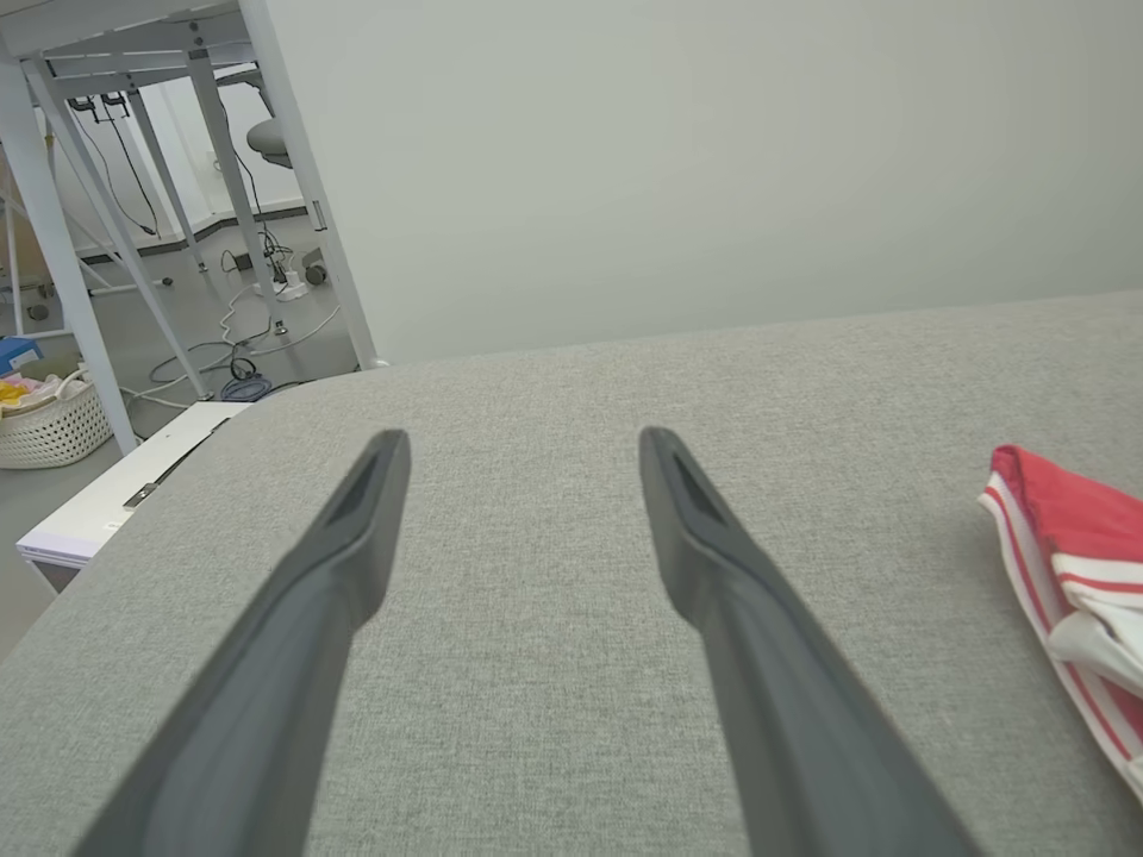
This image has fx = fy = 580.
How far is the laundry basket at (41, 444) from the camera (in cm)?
123.7
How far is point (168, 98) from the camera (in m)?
2.535
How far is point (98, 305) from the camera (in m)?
2.364
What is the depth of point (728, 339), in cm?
42.3
